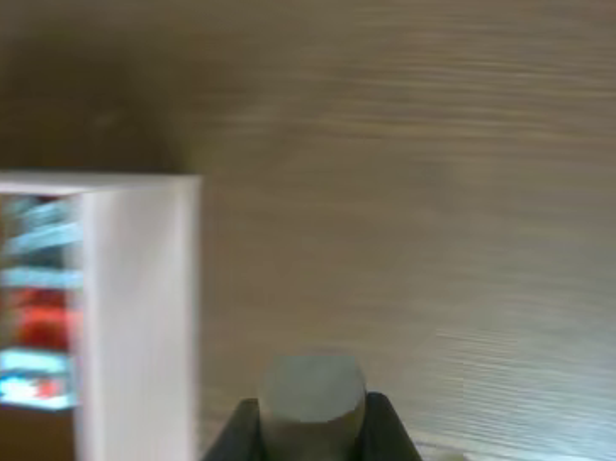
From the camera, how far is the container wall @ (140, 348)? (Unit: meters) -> 0.235 meters.
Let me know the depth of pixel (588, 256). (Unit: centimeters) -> 25.9 centimeters.
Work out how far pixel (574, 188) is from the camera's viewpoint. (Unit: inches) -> 10.1 inches.
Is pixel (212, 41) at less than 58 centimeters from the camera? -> Yes.
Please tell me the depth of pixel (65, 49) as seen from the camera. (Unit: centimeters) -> 28.7 centimeters.
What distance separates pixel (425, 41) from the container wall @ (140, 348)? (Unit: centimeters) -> 18.9 centimeters.
